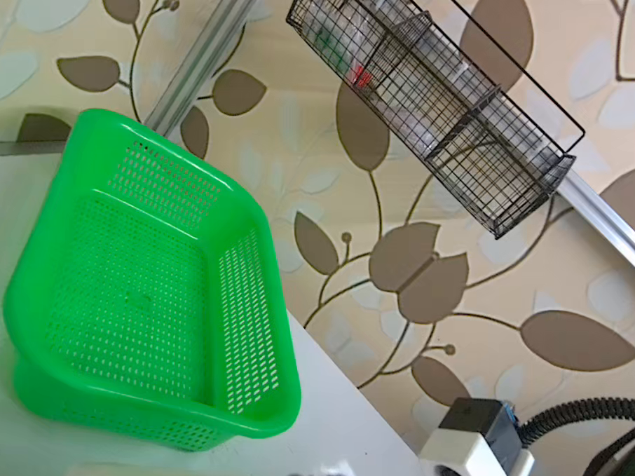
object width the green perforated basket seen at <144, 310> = 27 centimetres
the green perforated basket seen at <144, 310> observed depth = 52 centimetres
